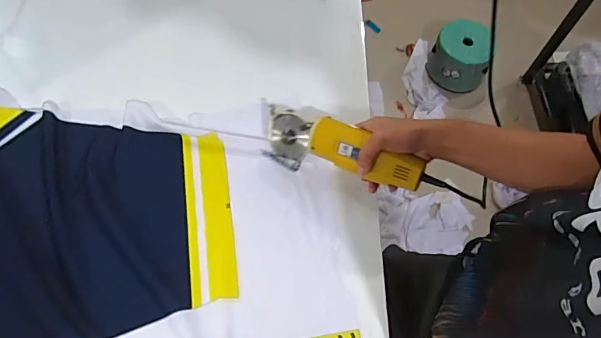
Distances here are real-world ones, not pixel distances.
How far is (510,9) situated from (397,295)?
1516mm

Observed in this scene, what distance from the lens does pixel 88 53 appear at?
831 mm

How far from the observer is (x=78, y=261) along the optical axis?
0.65 metres

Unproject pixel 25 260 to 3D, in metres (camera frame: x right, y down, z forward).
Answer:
(-0.362, 0.121, 0.643)

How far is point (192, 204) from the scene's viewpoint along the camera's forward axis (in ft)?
2.21

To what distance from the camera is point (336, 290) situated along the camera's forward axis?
61.9 centimetres

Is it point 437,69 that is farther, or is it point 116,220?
point 437,69

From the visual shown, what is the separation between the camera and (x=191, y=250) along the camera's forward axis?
647 millimetres

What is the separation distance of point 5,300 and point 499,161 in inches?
25.60

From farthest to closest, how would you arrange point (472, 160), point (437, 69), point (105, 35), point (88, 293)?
point (437, 69)
point (105, 35)
point (88, 293)
point (472, 160)

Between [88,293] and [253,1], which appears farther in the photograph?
[253,1]

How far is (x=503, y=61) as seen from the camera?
1.67m

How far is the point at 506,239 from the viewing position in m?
0.47

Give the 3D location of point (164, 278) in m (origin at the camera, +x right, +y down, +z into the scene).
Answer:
(-0.180, 0.147, 0.628)

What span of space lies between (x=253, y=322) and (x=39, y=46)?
612 mm

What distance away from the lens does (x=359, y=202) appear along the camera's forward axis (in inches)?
26.35

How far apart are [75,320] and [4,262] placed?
133 millimetres

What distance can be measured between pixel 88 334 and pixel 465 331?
45.7cm

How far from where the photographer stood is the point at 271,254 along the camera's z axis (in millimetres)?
643

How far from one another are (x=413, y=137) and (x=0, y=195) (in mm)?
586

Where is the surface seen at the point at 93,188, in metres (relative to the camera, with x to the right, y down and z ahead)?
(-0.305, 0.029, 0.705)

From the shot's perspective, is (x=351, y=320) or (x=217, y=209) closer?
(x=351, y=320)

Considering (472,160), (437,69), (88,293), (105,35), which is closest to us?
(472,160)
